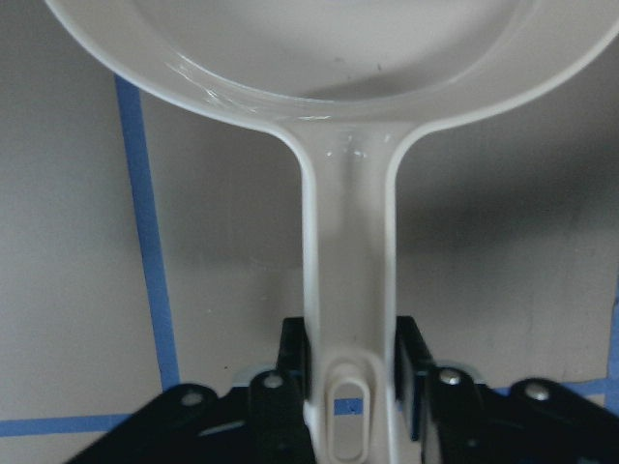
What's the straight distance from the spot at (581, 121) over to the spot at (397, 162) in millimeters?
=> 123mm.
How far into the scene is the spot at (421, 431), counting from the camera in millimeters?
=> 120mm.
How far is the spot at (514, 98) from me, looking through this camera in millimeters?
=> 134mm.
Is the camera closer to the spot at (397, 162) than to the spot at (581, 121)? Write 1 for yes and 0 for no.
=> 1
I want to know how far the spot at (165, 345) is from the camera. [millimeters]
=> 230mm.
